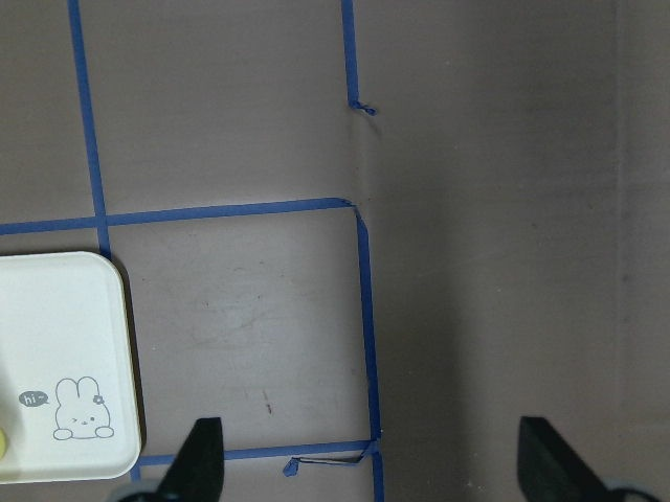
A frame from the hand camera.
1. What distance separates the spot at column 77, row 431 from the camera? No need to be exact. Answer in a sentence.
That's 47 cm.
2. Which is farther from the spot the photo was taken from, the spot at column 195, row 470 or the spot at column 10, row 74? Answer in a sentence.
The spot at column 10, row 74 is more distant.
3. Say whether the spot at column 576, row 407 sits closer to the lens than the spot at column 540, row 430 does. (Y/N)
N
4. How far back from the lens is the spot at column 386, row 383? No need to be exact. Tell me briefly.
Looks like 47 cm.
